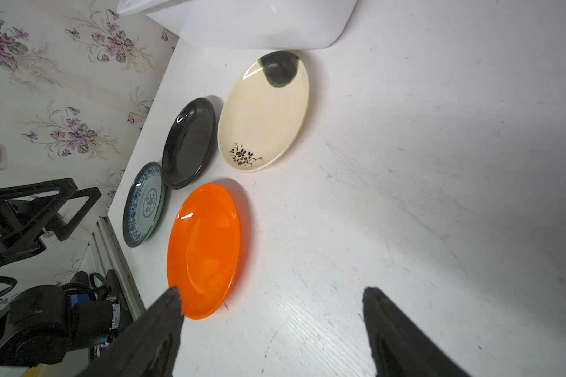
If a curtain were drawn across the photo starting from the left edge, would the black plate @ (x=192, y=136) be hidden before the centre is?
Yes
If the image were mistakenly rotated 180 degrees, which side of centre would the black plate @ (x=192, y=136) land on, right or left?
Right
